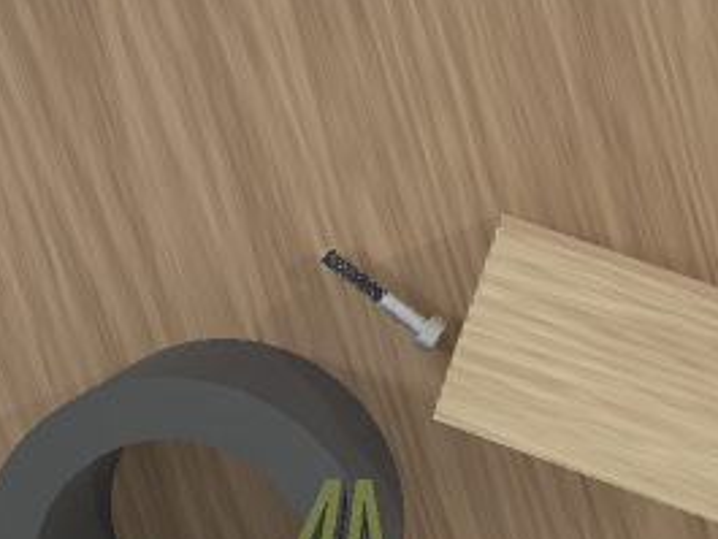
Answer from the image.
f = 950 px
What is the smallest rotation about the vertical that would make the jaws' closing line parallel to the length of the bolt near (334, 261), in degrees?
36
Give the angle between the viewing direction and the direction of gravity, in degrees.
12
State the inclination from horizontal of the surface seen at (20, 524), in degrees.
0
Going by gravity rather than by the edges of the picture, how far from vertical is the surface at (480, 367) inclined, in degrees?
90
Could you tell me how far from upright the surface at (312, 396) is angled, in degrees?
0
